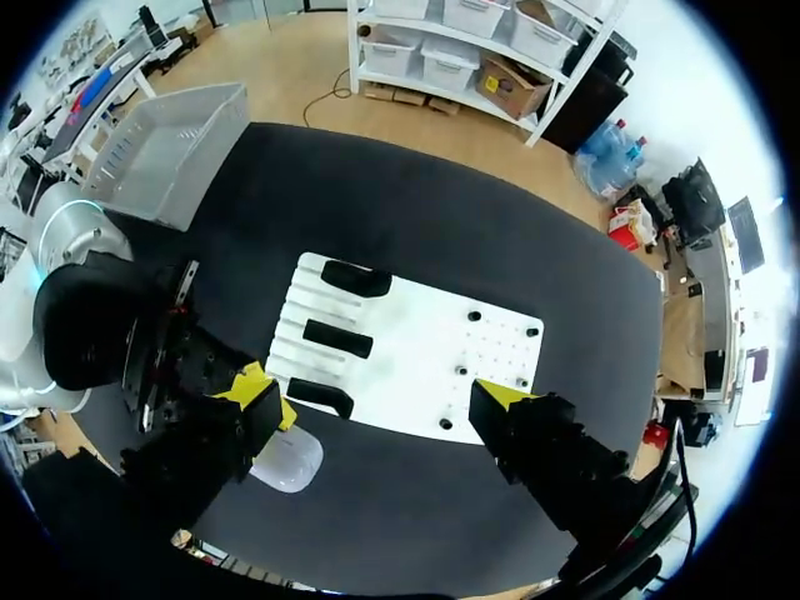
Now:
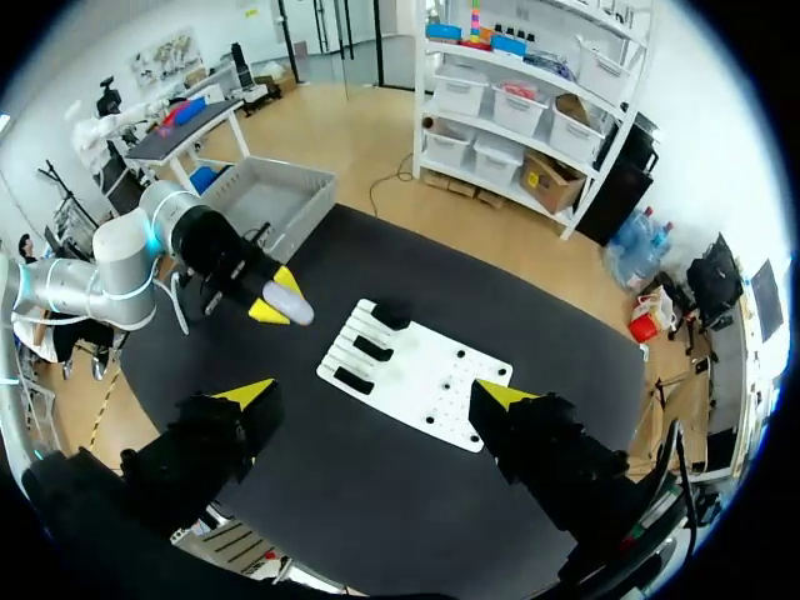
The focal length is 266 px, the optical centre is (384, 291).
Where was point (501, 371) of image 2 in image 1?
[531, 331]
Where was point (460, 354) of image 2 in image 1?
[473, 316]
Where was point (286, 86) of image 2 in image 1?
[203, 33]
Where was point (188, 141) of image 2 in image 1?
[93, 118]
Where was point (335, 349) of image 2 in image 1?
[279, 344]
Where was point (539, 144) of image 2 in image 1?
[499, 46]
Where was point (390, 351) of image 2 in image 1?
[367, 340]
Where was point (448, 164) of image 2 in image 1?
[391, 73]
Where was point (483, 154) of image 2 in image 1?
[432, 58]
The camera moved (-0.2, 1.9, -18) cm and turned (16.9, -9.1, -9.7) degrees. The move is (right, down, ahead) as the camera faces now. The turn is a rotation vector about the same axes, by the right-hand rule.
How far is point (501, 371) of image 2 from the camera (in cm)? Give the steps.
Match in image 1: (531, 331)
Lens distortion: too large to triangulate
Estimated depth ≈ 39.7 cm
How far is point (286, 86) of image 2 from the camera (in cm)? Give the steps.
Match in image 1: (203, 33)
Lens distortion: too large to triangulate
Estimated depth ≈ 282.5 cm
